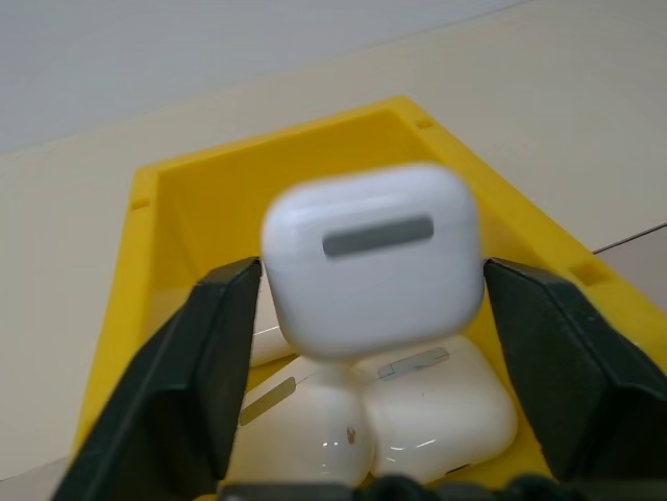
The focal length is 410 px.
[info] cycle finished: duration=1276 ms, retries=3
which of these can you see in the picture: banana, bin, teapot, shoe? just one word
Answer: bin
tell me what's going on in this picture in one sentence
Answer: a dark gripper is holding a shiny white rounded case over a yellow bin with more white cases inside it.
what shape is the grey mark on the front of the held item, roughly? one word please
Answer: rectangular
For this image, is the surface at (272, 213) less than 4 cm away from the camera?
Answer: No.
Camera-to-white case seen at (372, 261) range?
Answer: 9.0 cm.
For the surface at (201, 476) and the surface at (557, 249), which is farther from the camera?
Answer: The surface at (557, 249).
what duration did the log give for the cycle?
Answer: 1276 ms
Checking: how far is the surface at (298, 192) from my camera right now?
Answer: 9.5 cm.
